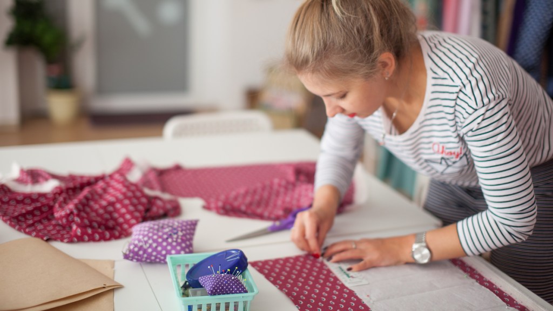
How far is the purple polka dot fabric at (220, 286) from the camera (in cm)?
99.0
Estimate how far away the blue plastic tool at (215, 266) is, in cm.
106.5
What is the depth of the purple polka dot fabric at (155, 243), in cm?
119.7
